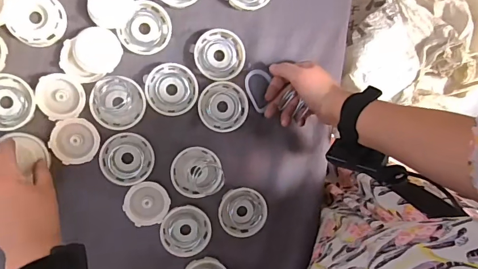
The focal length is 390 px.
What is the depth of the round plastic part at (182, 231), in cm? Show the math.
Opposite edges: (186, 205), (186, 257)
Actual span: about 6.5 cm
Apparent span = 257 - 205 = 52 px
Distance = focal length * actual span / apparent span = 390 * 6.5 / 52 = 48.8 cm
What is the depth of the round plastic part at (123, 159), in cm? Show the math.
Opposite edges: (98, 159), (155, 159)
Actual span: about 6.8 cm
Apparent span = 155 - 98 = 57 px
Distance = focal length * actual span / apparent span = 390 * 6.8 / 57 = 46.5 cm
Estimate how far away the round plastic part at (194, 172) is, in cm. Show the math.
Opposite edges: (170, 173), (223, 173)
Actual span: about 6.7 cm
Apparent span = 223 - 170 = 53 px
Distance = focal length * actual span / apparent span = 390 * 6.7 / 53 = 49.3 cm
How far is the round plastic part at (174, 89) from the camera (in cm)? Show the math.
Opposite edges: (144, 89), (198, 89)
Actual span: about 6.7 cm
Apparent span = 198 - 144 = 54 px
Distance = focal length * actual span / apparent span = 390 * 6.7 / 54 = 48.4 cm
